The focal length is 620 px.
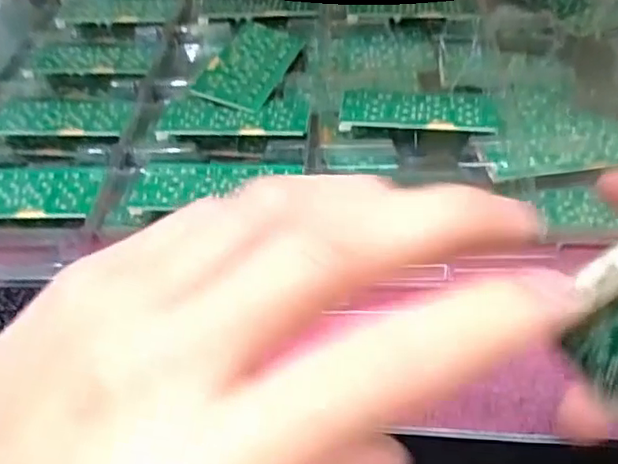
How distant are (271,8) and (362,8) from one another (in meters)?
0.071

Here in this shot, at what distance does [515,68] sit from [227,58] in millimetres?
204

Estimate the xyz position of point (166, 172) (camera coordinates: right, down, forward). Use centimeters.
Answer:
(-8.4, -3.5, 36.9)

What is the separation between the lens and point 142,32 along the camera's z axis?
0.471 metres

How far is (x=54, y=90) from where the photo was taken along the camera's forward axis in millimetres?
446

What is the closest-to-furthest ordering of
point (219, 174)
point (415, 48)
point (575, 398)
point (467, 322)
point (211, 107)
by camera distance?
point (467, 322) → point (575, 398) → point (219, 174) → point (211, 107) → point (415, 48)

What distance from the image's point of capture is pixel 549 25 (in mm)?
466

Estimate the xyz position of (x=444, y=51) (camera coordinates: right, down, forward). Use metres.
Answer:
(0.098, -0.131, 0.454)

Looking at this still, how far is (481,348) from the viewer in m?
0.107

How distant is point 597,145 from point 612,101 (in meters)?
0.056

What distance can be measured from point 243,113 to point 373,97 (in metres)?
0.084

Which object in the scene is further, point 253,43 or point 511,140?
point 253,43

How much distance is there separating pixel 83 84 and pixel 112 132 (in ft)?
0.324

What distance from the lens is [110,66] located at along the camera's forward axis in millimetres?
440

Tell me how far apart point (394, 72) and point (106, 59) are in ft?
0.681

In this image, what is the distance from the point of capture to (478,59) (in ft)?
1.469

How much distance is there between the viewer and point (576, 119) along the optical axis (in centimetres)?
39.2

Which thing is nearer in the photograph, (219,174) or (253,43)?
(219,174)

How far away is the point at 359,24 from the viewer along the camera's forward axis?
464 mm

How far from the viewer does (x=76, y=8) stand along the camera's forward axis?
507 millimetres

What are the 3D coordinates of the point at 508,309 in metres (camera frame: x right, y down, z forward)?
(0.036, 0.014, 0.112)

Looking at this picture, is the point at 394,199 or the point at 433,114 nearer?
the point at 394,199

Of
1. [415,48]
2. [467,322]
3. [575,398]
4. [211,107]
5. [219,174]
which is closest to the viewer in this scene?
[467,322]
